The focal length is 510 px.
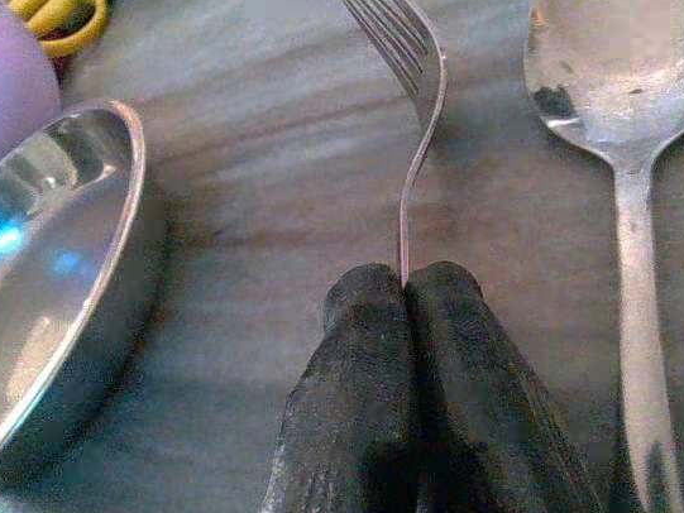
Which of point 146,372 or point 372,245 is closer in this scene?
point 372,245

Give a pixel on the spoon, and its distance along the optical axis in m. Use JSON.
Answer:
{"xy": [625, 47], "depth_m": 0.113}

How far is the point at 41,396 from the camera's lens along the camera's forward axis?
12.1cm

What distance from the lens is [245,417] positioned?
4.80 inches

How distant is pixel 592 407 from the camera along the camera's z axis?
83 mm

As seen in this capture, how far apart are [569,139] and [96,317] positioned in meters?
0.120

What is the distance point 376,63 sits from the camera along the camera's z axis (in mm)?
160

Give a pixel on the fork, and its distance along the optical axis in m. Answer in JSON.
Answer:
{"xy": [412, 71], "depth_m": 0.144}

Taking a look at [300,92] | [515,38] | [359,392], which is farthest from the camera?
[300,92]

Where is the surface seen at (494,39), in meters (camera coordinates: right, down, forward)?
(0.042, -0.059, 0.136)

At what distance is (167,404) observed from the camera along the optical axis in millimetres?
139

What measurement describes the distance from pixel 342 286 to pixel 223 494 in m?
0.060

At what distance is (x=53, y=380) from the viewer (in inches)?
4.80

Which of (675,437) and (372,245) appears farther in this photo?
(372,245)

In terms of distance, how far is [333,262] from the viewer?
13.0 cm

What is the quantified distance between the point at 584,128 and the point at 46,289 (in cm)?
20.1

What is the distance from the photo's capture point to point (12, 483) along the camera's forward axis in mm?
135

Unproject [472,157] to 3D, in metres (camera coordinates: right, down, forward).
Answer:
(0.031, -0.024, 0.122)
